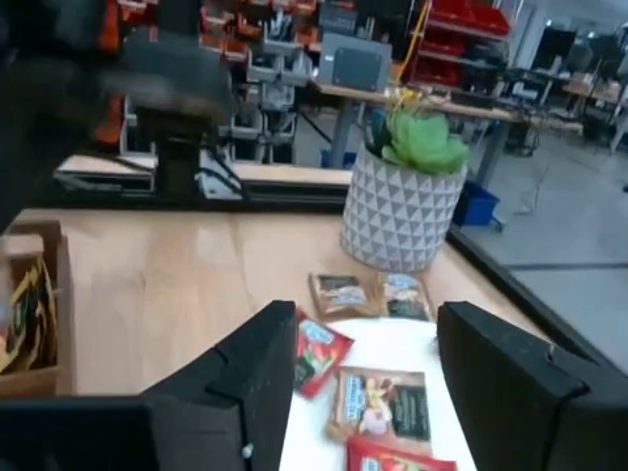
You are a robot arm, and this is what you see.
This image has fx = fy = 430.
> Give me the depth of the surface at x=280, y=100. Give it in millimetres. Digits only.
2015
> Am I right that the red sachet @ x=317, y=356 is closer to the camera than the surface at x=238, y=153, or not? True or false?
True.
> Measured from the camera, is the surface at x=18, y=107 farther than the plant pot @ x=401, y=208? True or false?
False.
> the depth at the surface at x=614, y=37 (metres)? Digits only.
4.355
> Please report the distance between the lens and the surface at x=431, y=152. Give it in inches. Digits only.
17.5
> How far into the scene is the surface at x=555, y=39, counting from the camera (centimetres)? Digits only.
448.2
